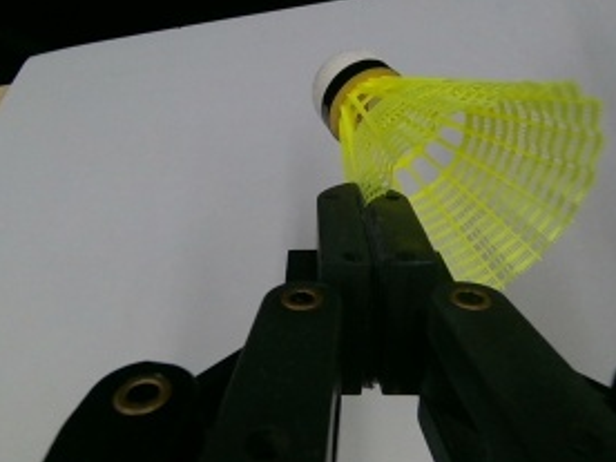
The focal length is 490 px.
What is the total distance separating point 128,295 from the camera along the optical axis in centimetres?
23.7

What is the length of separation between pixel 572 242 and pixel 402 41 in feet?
0.509

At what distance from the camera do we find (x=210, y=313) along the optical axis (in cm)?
22.1

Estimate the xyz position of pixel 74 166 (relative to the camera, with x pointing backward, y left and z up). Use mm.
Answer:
(-293, 139, 39)

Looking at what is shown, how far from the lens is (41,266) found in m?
0.259

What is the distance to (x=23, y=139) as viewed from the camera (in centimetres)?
31.8

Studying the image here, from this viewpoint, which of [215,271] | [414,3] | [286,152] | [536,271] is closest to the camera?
[536,271]

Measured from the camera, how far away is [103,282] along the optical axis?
24.4 centimetres

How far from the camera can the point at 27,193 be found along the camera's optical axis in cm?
29.0

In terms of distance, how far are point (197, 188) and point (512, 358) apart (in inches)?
8.77

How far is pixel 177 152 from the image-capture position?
0.280m

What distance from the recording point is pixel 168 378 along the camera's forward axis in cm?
6.3

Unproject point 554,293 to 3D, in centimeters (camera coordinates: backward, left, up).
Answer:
(-18.9, -9.8, -2.5)

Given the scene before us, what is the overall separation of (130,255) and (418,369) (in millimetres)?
200

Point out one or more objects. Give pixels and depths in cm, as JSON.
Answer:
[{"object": "shuttlecock", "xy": [478, 170], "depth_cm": 14.7}]

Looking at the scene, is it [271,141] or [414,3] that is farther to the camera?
[414,3]

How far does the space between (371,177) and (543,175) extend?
0.054 m
